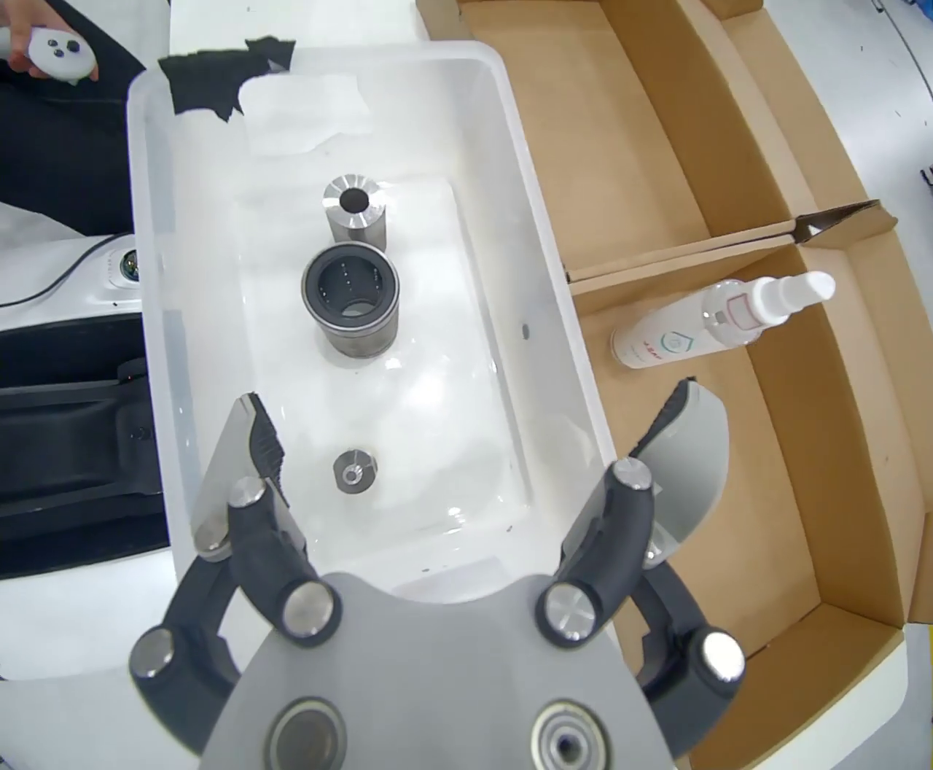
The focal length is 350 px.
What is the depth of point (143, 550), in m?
0.410
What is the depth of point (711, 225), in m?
0.306
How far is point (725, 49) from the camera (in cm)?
34.3
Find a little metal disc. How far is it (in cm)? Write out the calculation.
Position in the image: (352, 471)
Endpoints: (350, 450), (361, 492)
Apparent size = √((361 − 350)² + (492 − 450)²) = 43 px
Real size ≈ 2.4 cm
Depth = focal length × real size / apparent size = 350 × 2.4 / 43 = 19.5 cm
